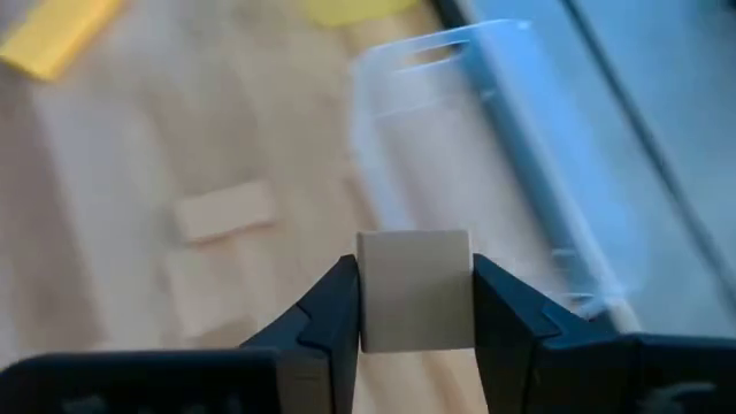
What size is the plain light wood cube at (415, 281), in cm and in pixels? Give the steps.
Real span ≈ 2.9 cm
Edges: (413, 232), (418, 350)
Span in the image = √((418 − 413)² + (350 − 232)²) = 118 px
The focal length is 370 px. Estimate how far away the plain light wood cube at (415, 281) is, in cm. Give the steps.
Depth = focal length × real span / span in the image = 370 × 2.9 / 118 = 9.1 cm
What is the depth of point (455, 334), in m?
0.090
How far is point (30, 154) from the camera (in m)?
0.244
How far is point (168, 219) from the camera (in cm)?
25.4
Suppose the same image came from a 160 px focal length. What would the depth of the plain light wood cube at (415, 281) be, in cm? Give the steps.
Depth = focal length × real span / span in the image = 160 × 2.9 / 118 = 3.9 cm
